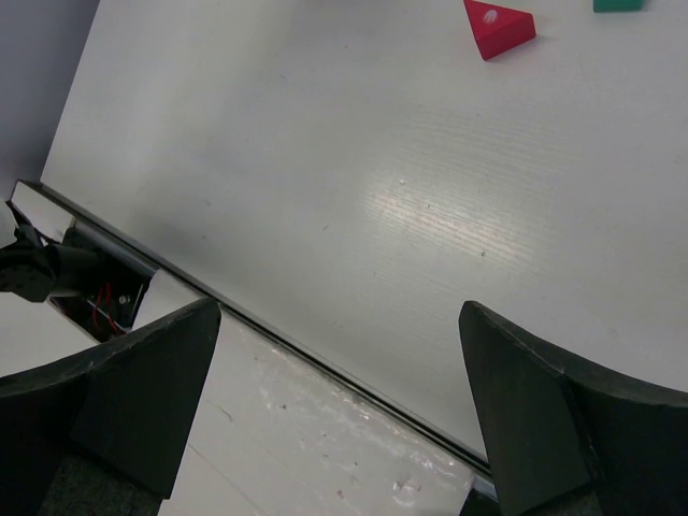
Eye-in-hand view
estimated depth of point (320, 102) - 42 centimeters
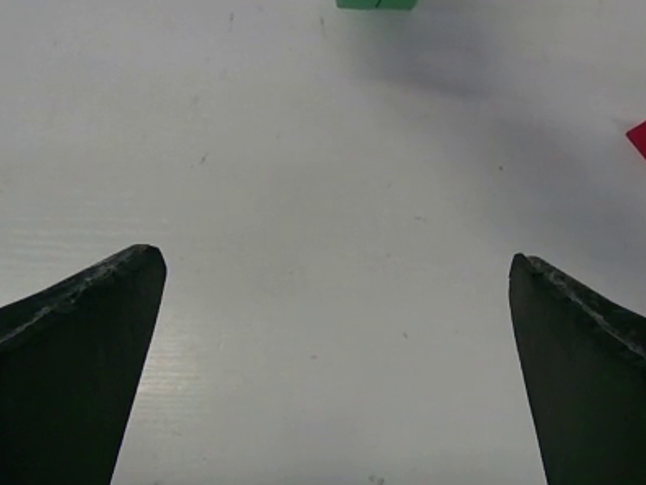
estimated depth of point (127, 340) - 14 centimeters
